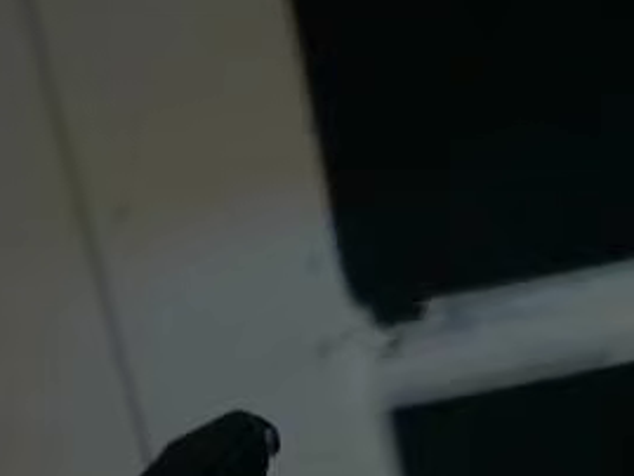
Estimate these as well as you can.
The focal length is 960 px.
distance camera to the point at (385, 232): 55.9 centimeters
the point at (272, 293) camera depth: 62.6 centimeters
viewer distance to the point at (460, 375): 56.4 centimeters
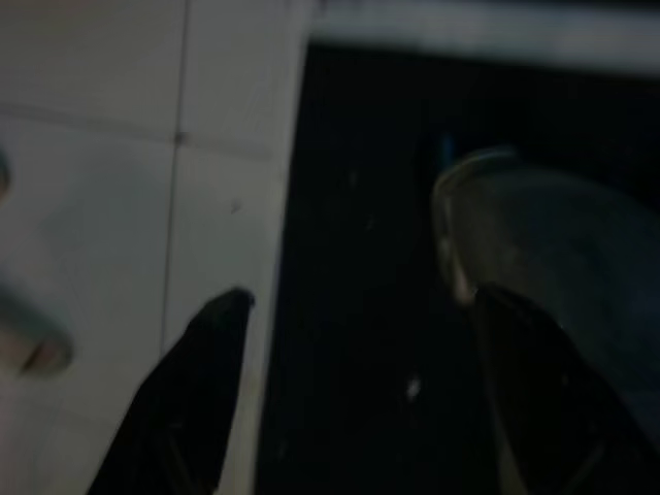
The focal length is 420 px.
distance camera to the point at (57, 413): 80.6 centimeters
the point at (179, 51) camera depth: 59.2 centimeters
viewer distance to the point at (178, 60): 59.5 centimeters
